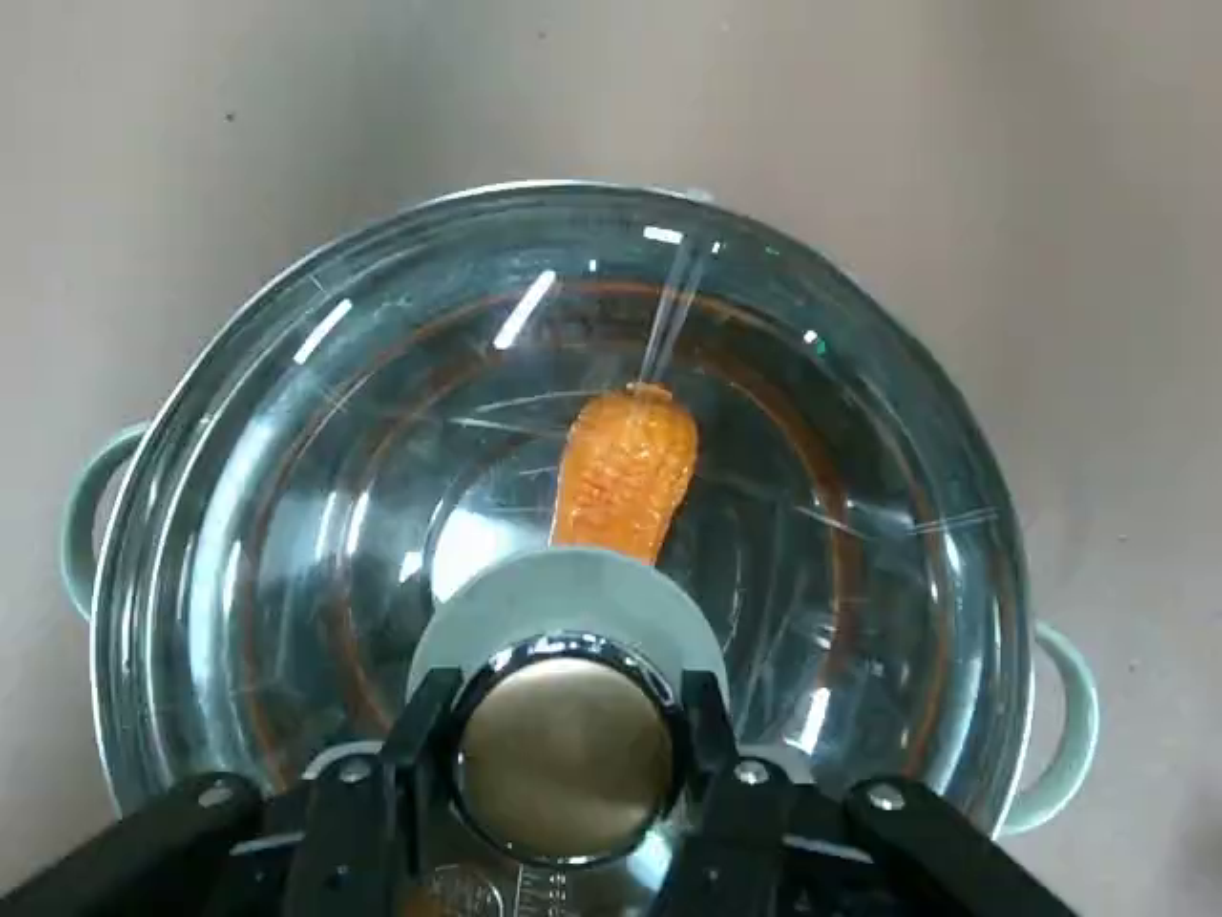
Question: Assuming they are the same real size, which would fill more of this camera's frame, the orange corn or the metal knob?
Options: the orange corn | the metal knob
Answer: the metal knob

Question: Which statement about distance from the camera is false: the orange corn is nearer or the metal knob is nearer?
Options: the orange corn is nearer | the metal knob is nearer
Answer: the orange corn is nearer

